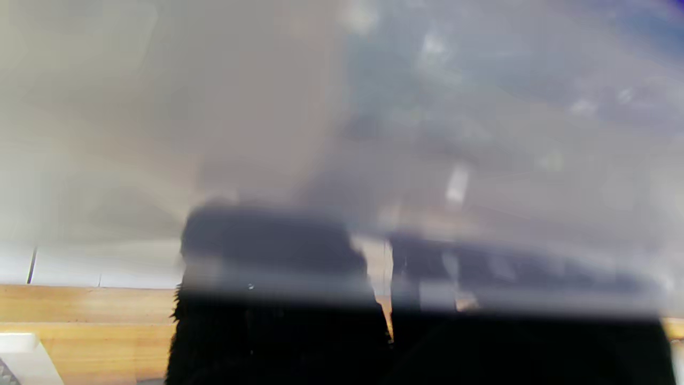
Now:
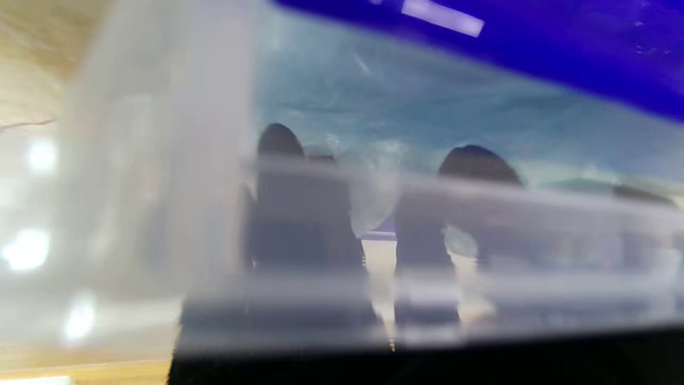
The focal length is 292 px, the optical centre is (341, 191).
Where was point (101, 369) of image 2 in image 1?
[68, 328]
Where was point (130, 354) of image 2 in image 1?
[100, 316]
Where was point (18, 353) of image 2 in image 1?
out of view
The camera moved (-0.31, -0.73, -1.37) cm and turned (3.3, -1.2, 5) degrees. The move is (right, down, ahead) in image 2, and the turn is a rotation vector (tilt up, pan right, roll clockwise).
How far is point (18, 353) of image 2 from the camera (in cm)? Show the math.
Match in image 1: out of view, so can't triangulate
Estimated depth ≈ 24.3 cm
